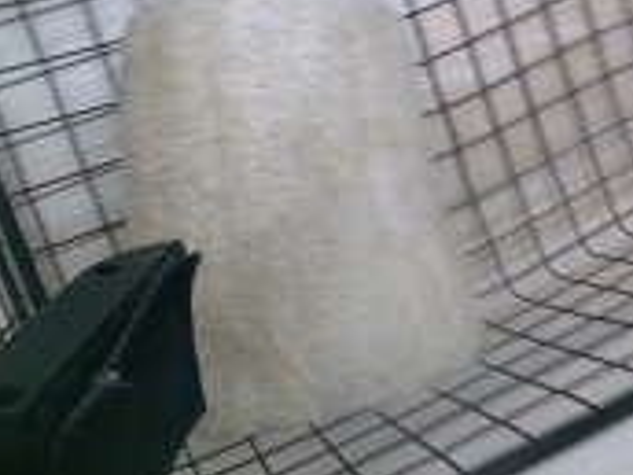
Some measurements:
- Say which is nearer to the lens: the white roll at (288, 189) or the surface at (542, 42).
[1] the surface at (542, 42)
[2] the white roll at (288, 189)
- 2
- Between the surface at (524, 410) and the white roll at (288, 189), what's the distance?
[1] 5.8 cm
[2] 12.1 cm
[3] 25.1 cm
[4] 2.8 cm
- 2
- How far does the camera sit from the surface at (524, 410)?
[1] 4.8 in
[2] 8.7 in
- 2
